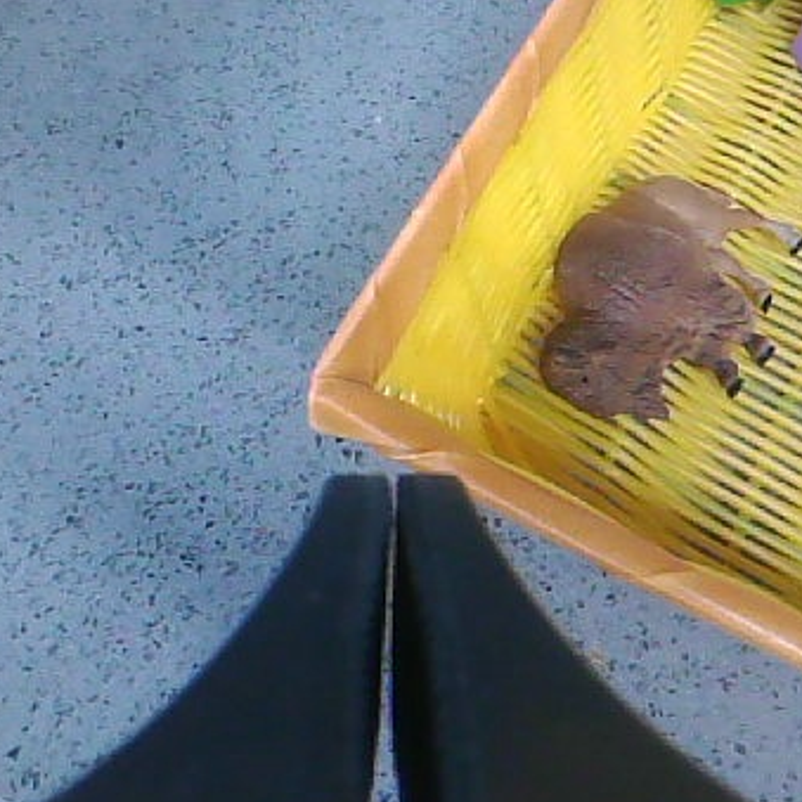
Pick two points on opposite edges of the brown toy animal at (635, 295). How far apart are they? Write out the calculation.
Physical size ≈ 5.5 cm
Endpoints: (557, 273), (755, 329)
Apparent size = √((755 − 557)² + (329 − 273)²) = 206 px
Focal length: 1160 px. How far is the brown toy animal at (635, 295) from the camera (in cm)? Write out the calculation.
Distance = focal length × physical size / apparent size = 1160 × 5.5 / 206 = 31.0 cm
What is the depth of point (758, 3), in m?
0.408
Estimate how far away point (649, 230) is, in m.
0.324
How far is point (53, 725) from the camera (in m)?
0.289
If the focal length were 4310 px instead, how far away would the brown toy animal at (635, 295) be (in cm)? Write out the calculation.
Distance = focal length × physical size / apparent size = 4310 × 5.5 / 206 = 115.1 cm
